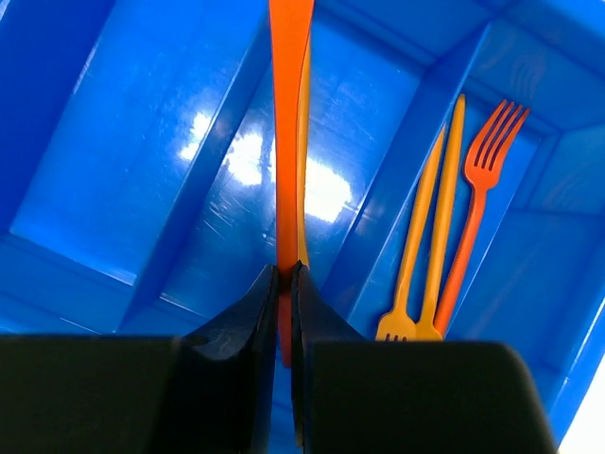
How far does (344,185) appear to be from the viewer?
0.204 m

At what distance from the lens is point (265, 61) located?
0.195 metres

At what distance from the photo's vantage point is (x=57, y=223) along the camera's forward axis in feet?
0.619

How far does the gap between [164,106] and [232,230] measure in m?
0.073

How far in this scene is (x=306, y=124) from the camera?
0.639 ft

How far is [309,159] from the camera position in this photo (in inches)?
7.90

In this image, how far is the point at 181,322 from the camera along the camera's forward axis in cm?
19.1

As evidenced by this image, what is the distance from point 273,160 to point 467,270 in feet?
0.425

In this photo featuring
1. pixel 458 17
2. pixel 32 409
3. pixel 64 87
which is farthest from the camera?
pixel 64 87

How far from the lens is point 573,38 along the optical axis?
14.0 cm

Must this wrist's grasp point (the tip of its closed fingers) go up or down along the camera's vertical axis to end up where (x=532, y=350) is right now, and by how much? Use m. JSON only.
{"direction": "down", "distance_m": 0.036}

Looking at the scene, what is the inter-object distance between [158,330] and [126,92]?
12.1cm

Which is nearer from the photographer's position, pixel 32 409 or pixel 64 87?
pixel 32 409

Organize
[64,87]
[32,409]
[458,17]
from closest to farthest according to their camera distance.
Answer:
[32,409] → [458,17] → [64,87]

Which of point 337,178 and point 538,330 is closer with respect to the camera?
point 538,330

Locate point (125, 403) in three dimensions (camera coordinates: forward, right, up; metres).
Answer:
(0.032, -0.015, -0.015)

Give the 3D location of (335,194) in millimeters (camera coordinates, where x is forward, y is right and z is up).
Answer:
(204, 18, 21)

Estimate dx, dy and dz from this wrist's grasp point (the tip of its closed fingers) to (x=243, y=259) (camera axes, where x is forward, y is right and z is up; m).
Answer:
(0.052, -0.026, 0.002)

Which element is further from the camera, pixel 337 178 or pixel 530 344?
pixel 337 178

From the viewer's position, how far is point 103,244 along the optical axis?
192 mm

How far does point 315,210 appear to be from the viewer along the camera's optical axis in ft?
0.666

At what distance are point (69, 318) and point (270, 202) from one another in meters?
0.106

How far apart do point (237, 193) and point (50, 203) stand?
0.095 meters

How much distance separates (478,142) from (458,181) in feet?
0.078

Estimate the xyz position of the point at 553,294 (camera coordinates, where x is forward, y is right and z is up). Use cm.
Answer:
(16.6, 11.4, -2.8)

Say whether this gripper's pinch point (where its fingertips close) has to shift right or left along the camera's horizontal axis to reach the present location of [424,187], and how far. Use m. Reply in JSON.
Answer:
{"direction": "right", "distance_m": 0.073}

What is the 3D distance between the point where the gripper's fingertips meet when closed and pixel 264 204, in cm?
6.1
